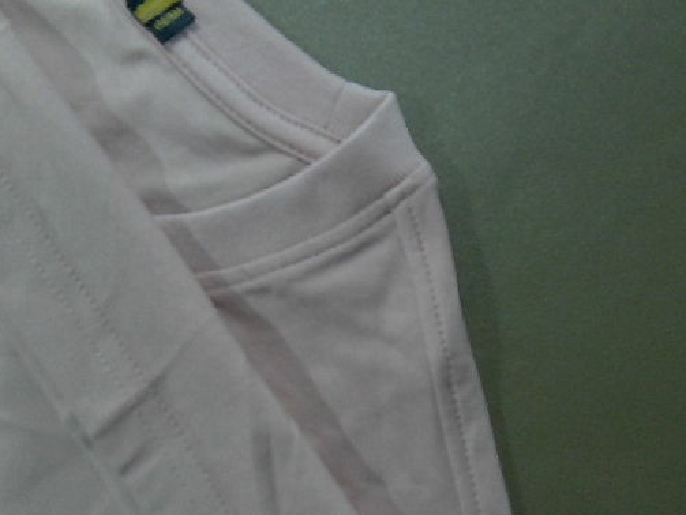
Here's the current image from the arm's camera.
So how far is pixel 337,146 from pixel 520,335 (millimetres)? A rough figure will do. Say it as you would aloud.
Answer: sixty-six millimetres
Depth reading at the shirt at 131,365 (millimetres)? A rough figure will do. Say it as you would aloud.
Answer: one hundred sixty millimetres
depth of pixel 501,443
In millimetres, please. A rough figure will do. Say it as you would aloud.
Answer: one hundred fifty-one millimetres
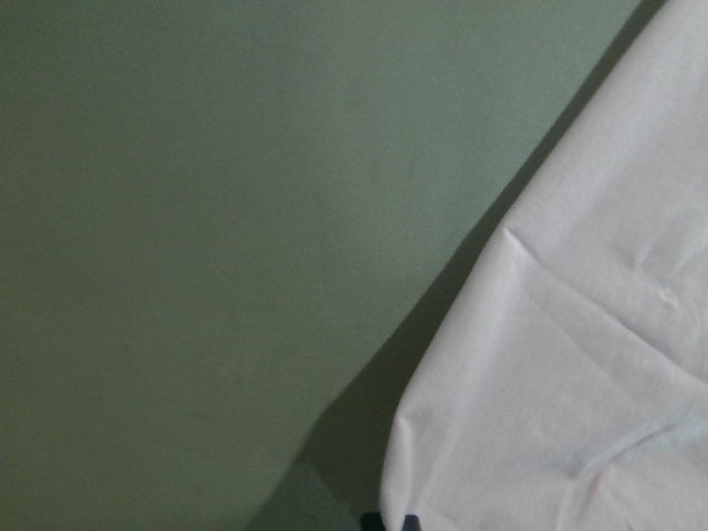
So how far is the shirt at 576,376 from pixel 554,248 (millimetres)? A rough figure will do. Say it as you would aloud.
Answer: forty-seven millimetres
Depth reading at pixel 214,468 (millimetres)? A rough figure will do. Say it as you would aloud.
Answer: one hundred seventy-one millimetres
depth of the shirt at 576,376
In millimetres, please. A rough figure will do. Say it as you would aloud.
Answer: one hundred eighty-four millimetres
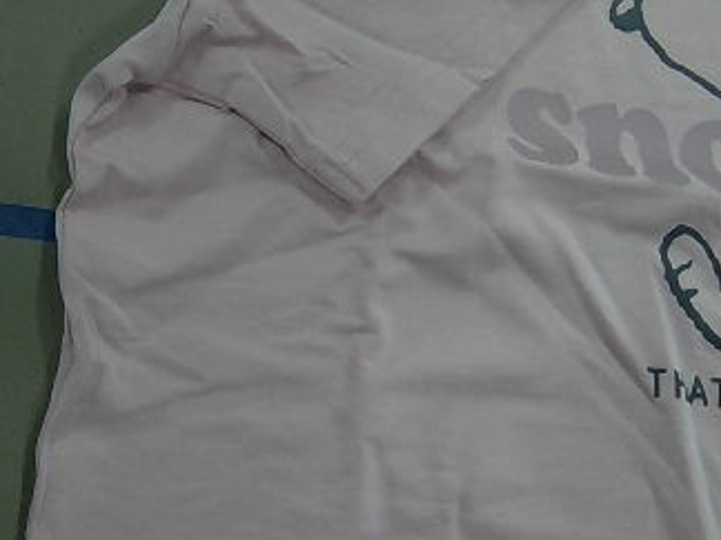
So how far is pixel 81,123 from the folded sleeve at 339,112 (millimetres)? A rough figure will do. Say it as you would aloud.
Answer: eighty-five millimetres
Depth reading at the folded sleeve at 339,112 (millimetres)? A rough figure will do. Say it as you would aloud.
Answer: three hundred forty-six millimetres
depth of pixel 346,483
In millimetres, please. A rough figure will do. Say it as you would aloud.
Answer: three hundred twenty-one millimetres
